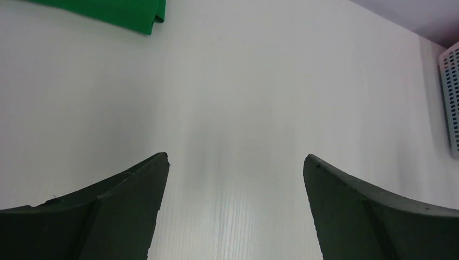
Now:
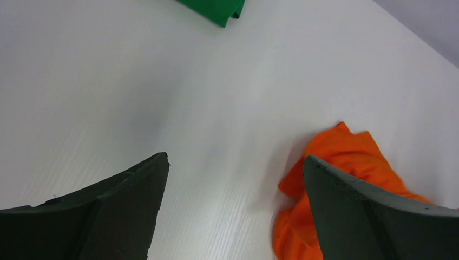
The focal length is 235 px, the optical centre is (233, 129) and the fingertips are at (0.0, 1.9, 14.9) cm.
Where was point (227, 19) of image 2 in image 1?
[152, 25]
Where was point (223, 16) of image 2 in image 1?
[145, 23]
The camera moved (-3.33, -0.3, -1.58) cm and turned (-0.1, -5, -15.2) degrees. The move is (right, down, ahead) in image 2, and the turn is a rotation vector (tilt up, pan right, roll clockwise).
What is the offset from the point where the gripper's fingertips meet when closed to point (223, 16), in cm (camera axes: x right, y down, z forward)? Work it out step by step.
Match in image 1: (145, 23)
Lens distortion: small
With the camera's turn undone = (145, 23) rotated by (0.1, 5, 15.2) degrees = (197, 9)
Disparity in x = 197 − 223 = -26 px
Pixels from centre = 197 − 233 = -36 px
Depth = (focal length × move right − pixels from centre × move ahead) ÷ disparity = (235 × (-3.33) − (-36) × (-1.58)) ÷ (-26) = (-782.55 − 56.88) ÷ (-26) = -839.43 ÷ (-26) = 32.3 cm
Right of the camera ≈ -1.4 cm
Down from the camera ≈ -15.7 cm
From the fingertips = (right, down, depth) − fingertips = (-1.4, -15.7, 32.3) − (0.0, 1.9, 14.9) = (-1.4, -17.6, 17.4) cm
Would the fingertips close on that exact spot? no
